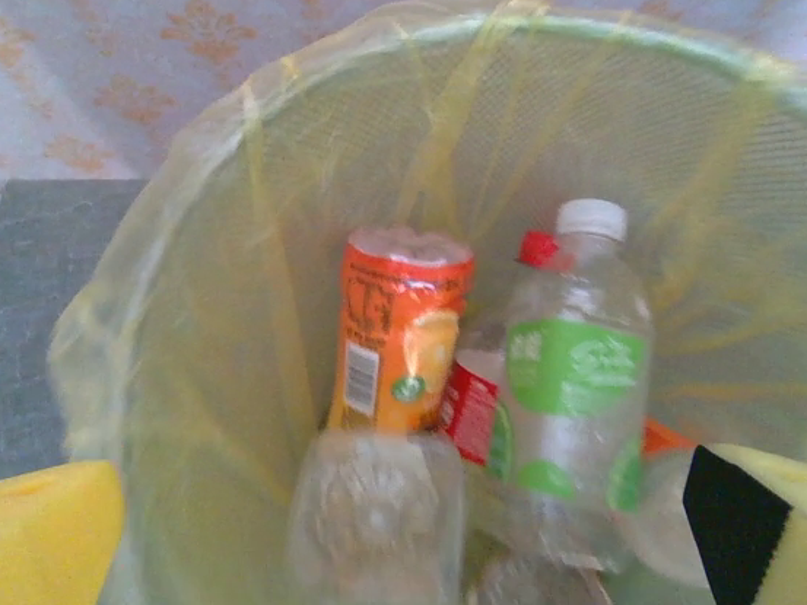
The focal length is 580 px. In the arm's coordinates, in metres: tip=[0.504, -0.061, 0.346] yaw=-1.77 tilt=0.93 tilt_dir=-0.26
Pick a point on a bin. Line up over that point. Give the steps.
Bin: pixel (635, 34)
Going straight down, the gripper lands at: (386, 513)
Gap right in the image ≈ 0.091 m
Gap up in the image ≈ 0.158 m
Image right, in the arm's axes = (cos(yaw), sin(yaw)) = (cos(-1.77), sin(-1.77)) = (-0.198, -0.980)
Image up, in the arm's axes = (-sin(yaw), cos(yaw)) = (0.980, -0.198)
Move = gap right * image right + gap up * image up = 0.091 * (-0.198, -0.980) + 0.158 * (0.980, -0.198) = (0.137, -0.120) m
Goal = tip + move = (0.504, -0.061) + (0.137, -0.120) = (0.641, -0.181) m
Length of the move = sqrt(0.137^2 + (-0.120)^2) = 0.182 m
Lined up already (within 0.02 m)? 0.182 >= 0.02, so no
